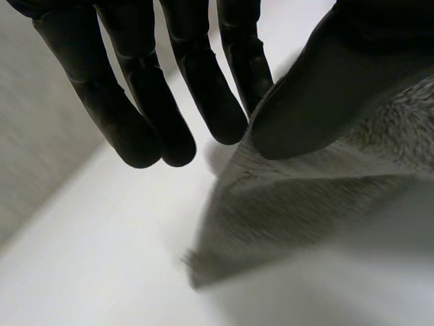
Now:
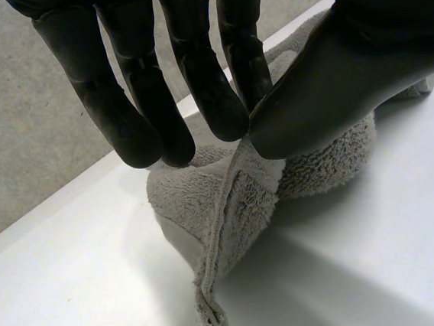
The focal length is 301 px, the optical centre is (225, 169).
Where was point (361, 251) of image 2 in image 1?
[393, 283]
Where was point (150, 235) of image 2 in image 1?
[175, 258]
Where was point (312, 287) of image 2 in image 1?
[353, 322]
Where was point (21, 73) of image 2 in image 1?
out of view
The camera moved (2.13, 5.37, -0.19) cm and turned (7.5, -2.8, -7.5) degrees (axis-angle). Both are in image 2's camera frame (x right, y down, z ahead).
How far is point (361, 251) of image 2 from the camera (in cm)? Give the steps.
In image 1: (393, 283)
Lens distortion: small
Without the rotation = (393, 283) rotated by (-7.5, 2.8, 7.5) degrees = (404, 360)
Disparity in y = 360 − 251 = 109 px
Pixels from centre = 360 − 169 = 191 px
Depth = (focal length × move down − pixels from centre × move ahead) / disparity = (301 × 5.37 − 191 × (-0.19)) / 109 = (1616.37 − (-36.29)) / 109 = 1652.66 / 109 = 15.2 cm
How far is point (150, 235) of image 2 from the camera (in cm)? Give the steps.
In image 1: (175, 258)
Lens distortion: small
Without the rotation = (175, 258) rotated by (-7.5, 2.8, 7.5) degrees = (174, 295)
Disparity in y = 295 − 235 = 60 px
Pixels from centre = 295 − 169 = 126 px
Depth = (focal length × move down − pixels from centre × move ahead) / disparity = (301 × 5.37 − 126 × (-0.19)) / 60 = (1616.37 − (-23.94)) / 60 = 1640.31 / 60 = 27.3 cm
